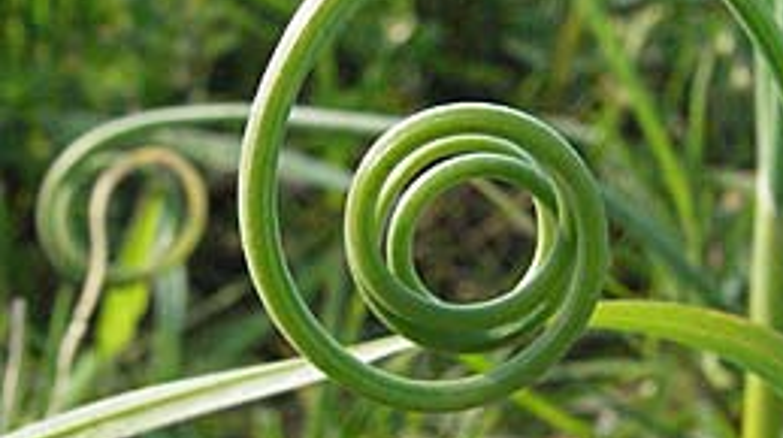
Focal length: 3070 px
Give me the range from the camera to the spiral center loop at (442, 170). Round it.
~32 centimeters
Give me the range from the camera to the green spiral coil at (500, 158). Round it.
~32 centimeters
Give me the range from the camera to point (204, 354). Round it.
~55 centimeters
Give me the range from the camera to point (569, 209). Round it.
~32 centimeters
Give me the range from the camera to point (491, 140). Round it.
~32 centimeters
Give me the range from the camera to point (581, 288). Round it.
~32 centimeters
